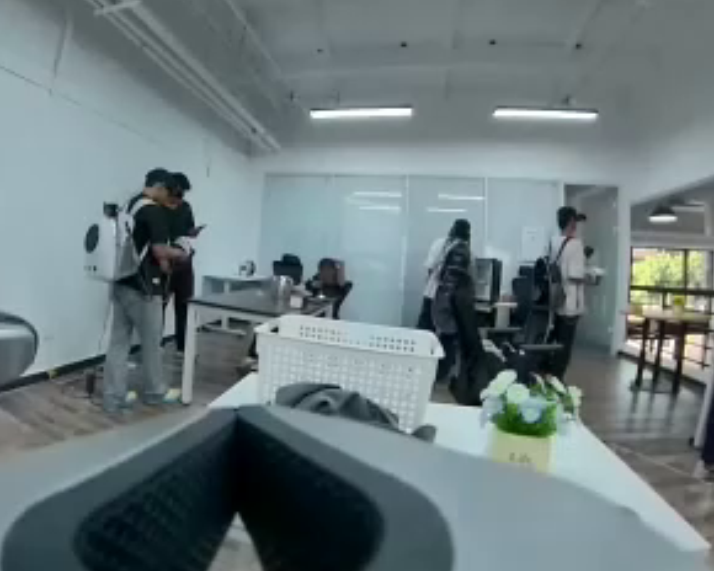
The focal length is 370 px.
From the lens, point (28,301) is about 189.9cm away.
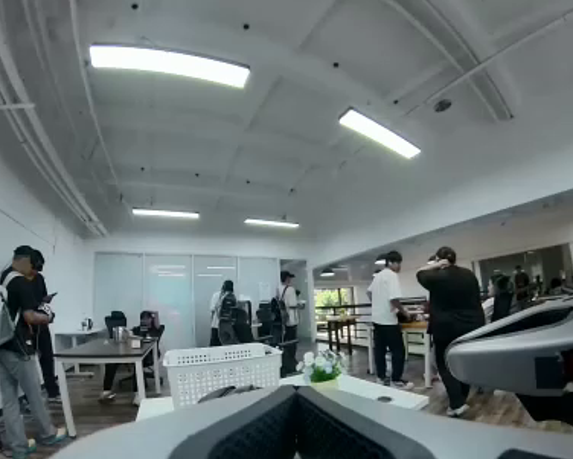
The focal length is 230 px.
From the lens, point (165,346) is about 433.5cm away.
